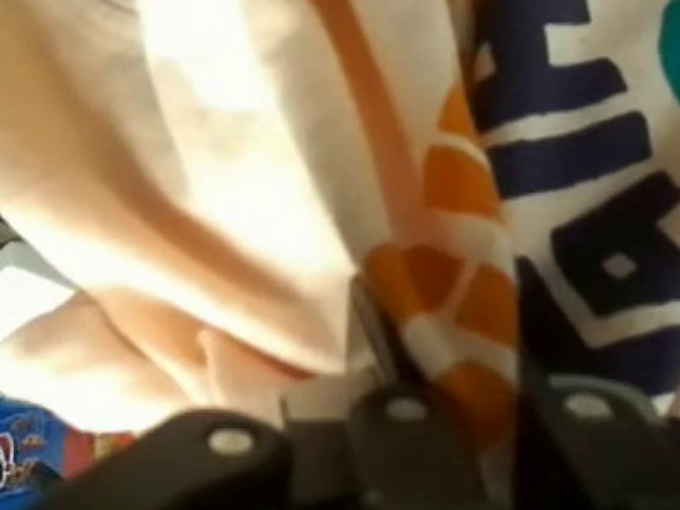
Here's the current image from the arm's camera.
1. Less than 10in from the camera: is that where the spot at pixel 138,422 is?
Yep.
2. How much is the distance from the spot at pixel 437,171 to the spot at pixel 563,219? (in inches)
Roughly 0.8in.
3. I want the one farther from the camera, the spot at pixel 563,219 or the spot at pixel 474,485.
The spot at pixel 563,219.
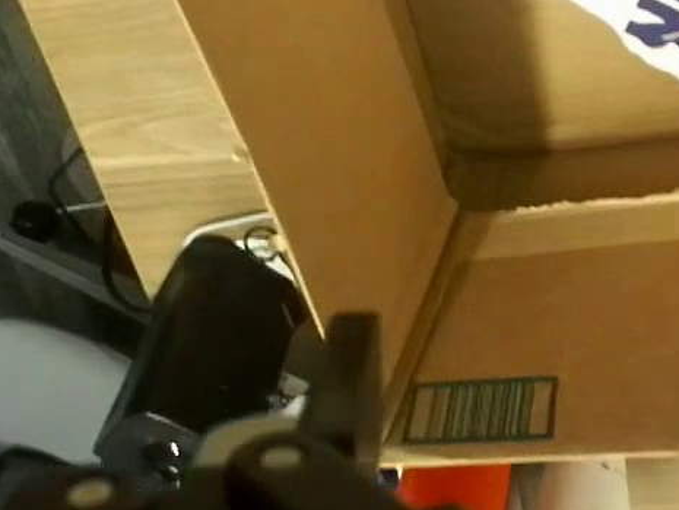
4. Less than 40in from the camera: is that where the spot at pixel 243,326 is?
Yep.
5. How much is the distance from the spot at pixel 307,155 to the spot at pixel 88,271? (in inches)
Roughly 58.1in.
6. I want the one farther from the camera, the spot at pixel 558,332 or the spot at pixel 88,271.
The spot at pixel 88,271.
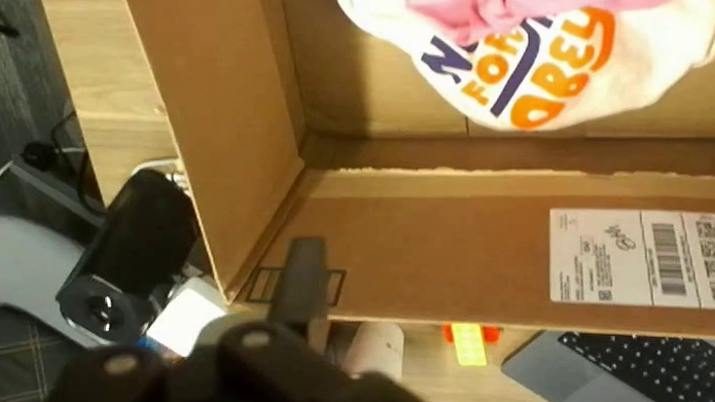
7. Less than 70in from the camera: is that where the laptop at pixel 652,377 is?
Yep.
8. How much is the distance from the spot at pixel 703,219 to the spot at pixel 228,81? (in inches)
Roughly 15.4in.
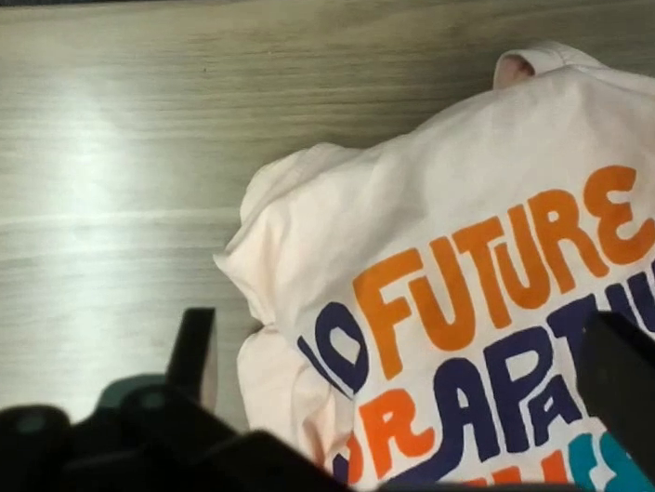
9. Less than 6in from the camera: is that where the spot at pixel 443,252 is?
Nope.
10. How much is the distance from the spot at pixel 540,273 to the spot at pixel 100,175? (in inches)
Roughly 8.4in.
